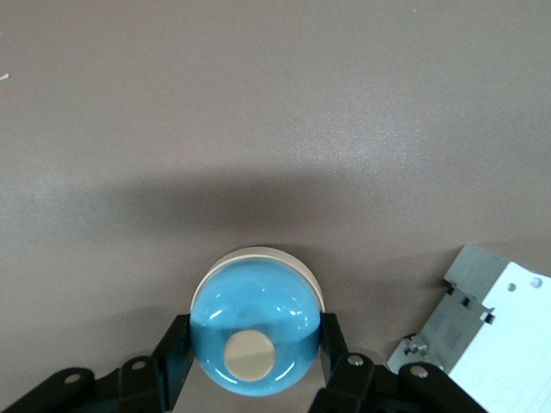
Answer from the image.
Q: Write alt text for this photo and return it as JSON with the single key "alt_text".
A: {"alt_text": "A shiny blue round object with a beige centre between two black gripper fingers, with a pale metal part to the right."}
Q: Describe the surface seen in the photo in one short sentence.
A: It is a plain, smooth greyish-brown surface with a slight sheen.
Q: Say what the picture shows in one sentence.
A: A glossy blue dome-like object with a beige circle and rim sits between black gripper fingers on a greyish-brown surface, beside a pale metal piece with holes.
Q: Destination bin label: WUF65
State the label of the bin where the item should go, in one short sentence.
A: The item should go in the bin labelled WUF65.
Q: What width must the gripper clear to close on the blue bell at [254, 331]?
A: 5.4 centimeters
